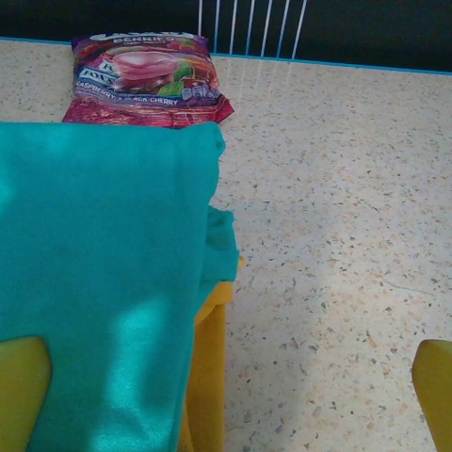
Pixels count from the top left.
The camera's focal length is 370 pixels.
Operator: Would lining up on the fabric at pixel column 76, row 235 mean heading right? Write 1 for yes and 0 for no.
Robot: 0
